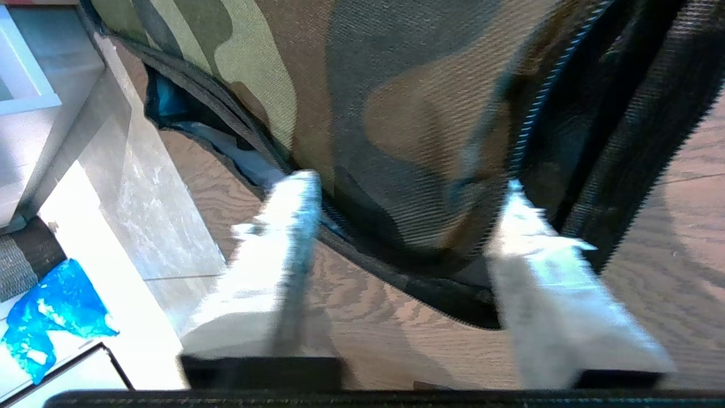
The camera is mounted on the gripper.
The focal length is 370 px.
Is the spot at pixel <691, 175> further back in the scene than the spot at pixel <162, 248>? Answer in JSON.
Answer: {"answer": false}
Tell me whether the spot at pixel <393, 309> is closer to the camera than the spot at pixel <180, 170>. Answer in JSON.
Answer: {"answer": true}
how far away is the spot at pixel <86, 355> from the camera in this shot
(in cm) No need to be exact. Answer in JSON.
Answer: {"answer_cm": 168}
